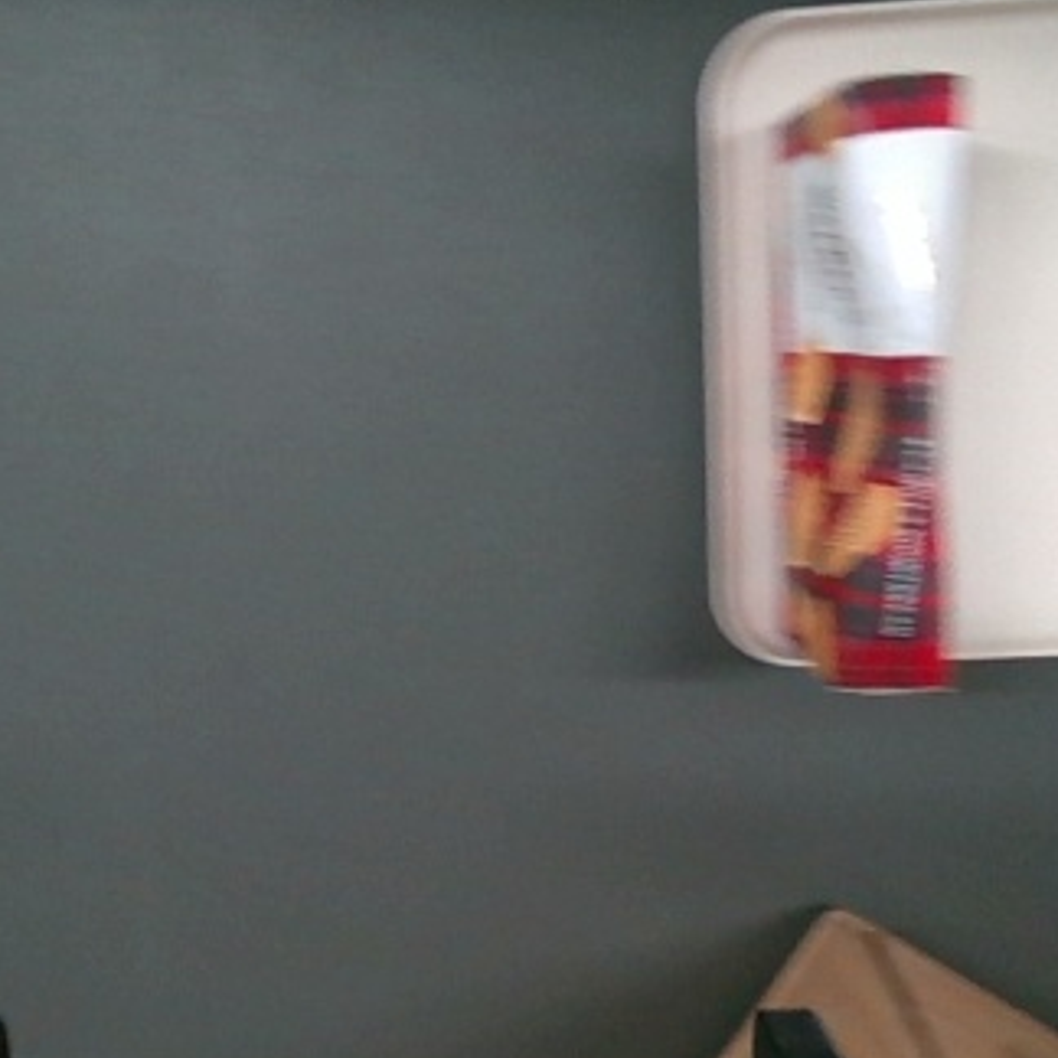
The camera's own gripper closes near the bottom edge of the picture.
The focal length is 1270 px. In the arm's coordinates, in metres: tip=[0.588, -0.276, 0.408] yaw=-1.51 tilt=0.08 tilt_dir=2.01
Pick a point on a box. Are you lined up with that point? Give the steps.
Box: pixel (870, 377)
Spot straight below the gripper: (504, 561)
Gap right in the image ≈ 0.132 m
Gap up in the image ≈ 0.079 m
Image right, in the arm's axes = (cos(yaw), sin(yaw)) = (cos(-1.51), sin(-1.51)) = (0.061, -0.998)
Image up, in the arm's axes = (-sin(yaw), cos(yaw)) = (0.998, 0.061)
Move = gap right × image right + gap up × image up = 0.132 × (0.061, -0.998) + 0.079 × (0.998, 0.061) = (0.087, -0.127) m
Goal = tip + move = (0.588, -0.276) + (0.087, -0.127) = (0.675, -0.403) m
Length of the move = √(0.087² + (-0.127)²) = 0.154 m
Lined up (within 0.02 m)? 0.154 ≥ 0.02, so no
